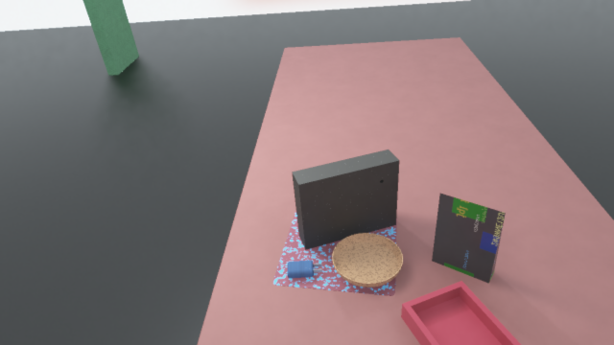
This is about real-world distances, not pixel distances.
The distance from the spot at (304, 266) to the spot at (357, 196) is 153 mm.
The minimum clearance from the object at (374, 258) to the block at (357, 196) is 14 mm.
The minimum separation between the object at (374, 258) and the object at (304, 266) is 19 mm.
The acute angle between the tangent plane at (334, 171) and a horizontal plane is 2 degrees.
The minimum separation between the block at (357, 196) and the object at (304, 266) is 38 mm.
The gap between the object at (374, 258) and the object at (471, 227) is 52 mm.
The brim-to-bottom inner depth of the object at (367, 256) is 16 mm.
